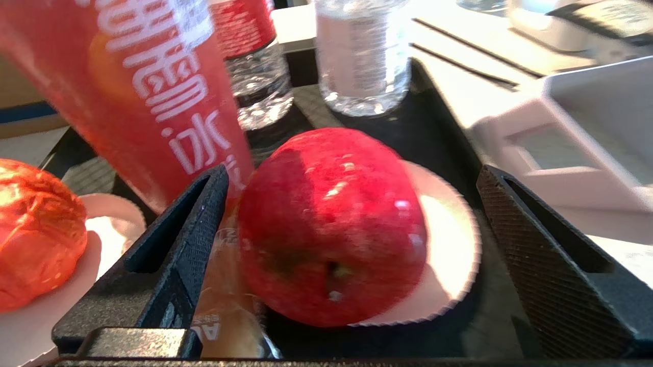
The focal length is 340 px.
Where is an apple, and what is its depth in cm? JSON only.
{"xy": [332, 236], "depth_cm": 10.7}
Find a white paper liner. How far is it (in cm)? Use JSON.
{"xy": [443, 288], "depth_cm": 14.8}
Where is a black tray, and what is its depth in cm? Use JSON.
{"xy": [483, 330], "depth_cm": 14.5}
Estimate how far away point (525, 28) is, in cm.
33.5
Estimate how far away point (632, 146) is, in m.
0.209
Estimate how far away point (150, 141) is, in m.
0.135
